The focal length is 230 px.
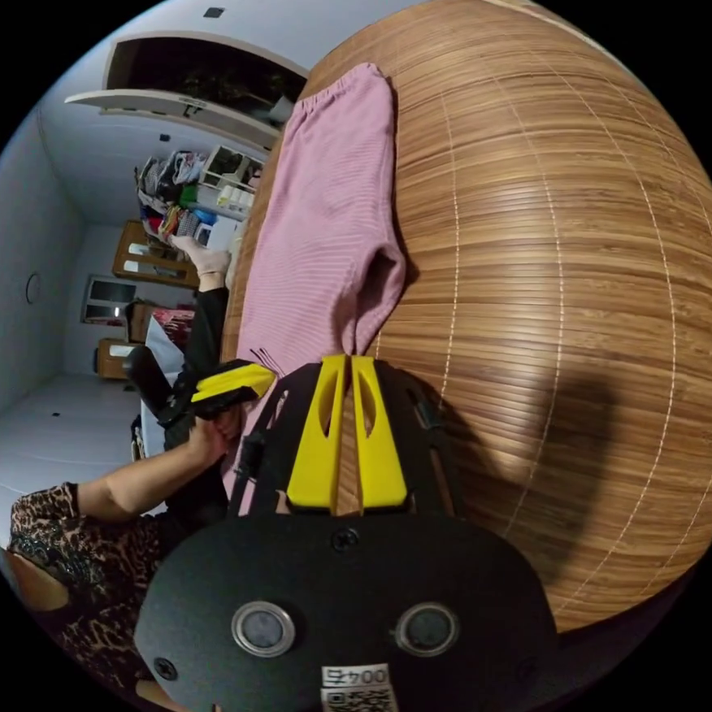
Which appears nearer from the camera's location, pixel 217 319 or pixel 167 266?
pixel 217 319

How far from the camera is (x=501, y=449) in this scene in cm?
11.8

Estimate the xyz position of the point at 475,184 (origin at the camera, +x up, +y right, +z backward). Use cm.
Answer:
(13.8, 9.5, -13.8)

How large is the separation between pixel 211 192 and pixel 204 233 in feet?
1.59

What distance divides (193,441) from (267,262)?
353 millimetres

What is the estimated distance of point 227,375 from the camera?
30.7 cm

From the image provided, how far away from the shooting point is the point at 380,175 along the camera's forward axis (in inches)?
7.35

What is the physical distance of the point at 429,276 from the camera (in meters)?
0.17

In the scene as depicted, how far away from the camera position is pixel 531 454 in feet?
0.34

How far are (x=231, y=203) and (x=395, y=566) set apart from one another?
9.346 ft

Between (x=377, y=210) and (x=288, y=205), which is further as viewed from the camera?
(x=288, y=205)

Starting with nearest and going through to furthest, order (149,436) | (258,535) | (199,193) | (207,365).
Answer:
(258,535)
(207,365)
(149,436)
(199,193)

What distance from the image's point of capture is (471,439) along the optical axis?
133mm

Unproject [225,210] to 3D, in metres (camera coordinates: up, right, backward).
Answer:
(1.637, -1.428, -1.990)

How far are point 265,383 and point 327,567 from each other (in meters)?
0.29

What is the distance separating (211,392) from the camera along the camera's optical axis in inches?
11.30

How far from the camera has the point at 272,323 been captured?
31.0 cm

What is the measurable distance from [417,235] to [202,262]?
0.90 meters

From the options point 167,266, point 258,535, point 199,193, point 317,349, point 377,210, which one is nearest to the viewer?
point 258,535

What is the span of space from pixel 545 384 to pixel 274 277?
349 millimetres

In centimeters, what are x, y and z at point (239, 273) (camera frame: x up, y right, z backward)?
(21.1, -29.2, -51.1)

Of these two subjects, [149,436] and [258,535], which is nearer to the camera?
[258,535]

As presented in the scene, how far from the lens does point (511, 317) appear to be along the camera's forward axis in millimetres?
122
